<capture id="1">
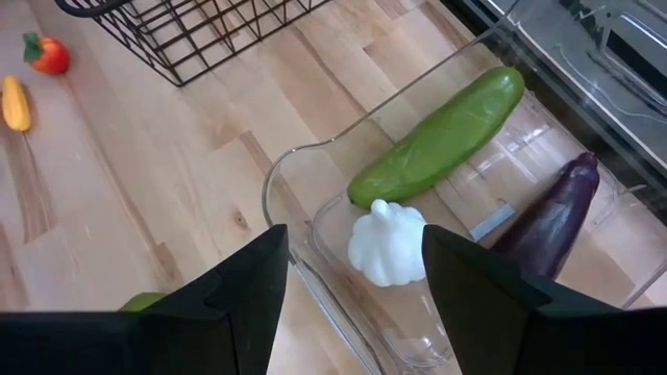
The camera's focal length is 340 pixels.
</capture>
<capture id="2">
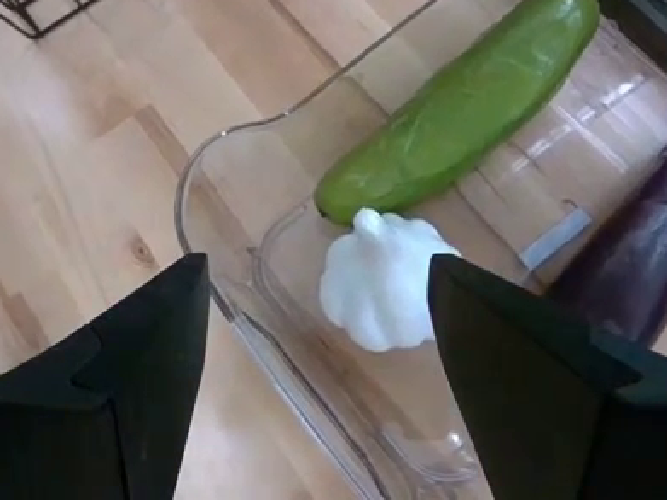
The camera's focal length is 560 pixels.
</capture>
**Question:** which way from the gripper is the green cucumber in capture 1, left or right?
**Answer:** right

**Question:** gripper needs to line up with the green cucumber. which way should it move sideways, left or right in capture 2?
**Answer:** right

